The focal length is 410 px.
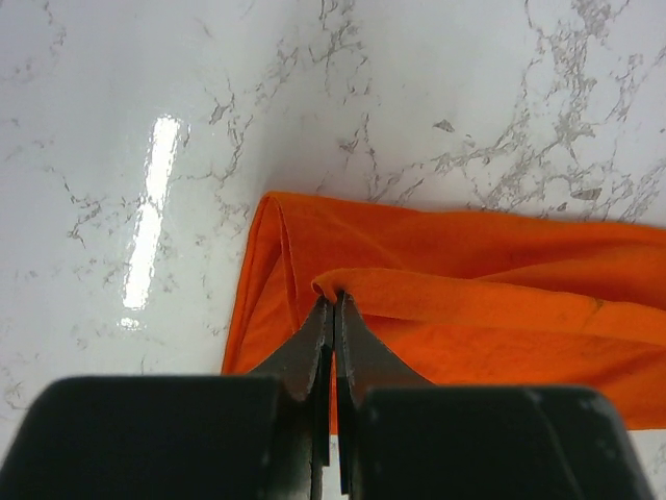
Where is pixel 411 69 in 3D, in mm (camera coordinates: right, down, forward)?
(42, -104, 232)

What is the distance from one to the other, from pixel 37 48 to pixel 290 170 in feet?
0.425

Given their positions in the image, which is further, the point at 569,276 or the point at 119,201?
the point at 569,276

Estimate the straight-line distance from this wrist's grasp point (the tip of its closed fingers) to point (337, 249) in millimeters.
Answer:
91

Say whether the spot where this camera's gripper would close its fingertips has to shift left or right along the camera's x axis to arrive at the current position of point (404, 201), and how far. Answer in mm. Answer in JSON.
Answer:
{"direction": "right", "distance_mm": 43}

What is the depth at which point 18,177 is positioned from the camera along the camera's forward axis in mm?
199

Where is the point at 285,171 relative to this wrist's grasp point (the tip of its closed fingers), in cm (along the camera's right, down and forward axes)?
(-2.8, -6.4, 8.2)

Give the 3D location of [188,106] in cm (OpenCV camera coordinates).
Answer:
(-7.7, -7.5, 20.9)

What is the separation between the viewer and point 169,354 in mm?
247

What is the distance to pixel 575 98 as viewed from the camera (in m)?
0.265

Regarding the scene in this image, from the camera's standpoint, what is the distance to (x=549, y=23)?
24.5 centimetres

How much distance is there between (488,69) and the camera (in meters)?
0.244

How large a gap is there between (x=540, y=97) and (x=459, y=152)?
6.4cm

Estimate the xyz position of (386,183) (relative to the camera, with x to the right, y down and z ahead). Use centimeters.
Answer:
(2.9, -4.1, 24.9)

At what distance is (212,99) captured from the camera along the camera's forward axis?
0.211 metres

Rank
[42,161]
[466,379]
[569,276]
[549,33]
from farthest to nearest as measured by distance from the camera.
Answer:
[466,379] → [569,276] → [549,33] → [42,161]

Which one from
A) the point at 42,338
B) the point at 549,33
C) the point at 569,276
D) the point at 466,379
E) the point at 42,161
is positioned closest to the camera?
the point at 42,161

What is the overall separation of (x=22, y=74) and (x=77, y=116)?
0.087ft

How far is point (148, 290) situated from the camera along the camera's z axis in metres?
0.232

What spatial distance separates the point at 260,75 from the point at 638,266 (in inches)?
11.56

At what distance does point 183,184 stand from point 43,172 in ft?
0.218

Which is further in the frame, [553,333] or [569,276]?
[553,333]

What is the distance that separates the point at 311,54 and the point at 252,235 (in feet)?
0.341

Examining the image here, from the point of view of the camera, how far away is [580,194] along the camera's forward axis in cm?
28.8

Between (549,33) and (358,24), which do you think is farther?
(549,33)

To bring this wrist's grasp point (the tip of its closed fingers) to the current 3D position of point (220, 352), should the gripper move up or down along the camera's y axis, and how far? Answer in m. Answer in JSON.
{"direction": "down", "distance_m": 0.045}

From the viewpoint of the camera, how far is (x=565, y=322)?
285mm
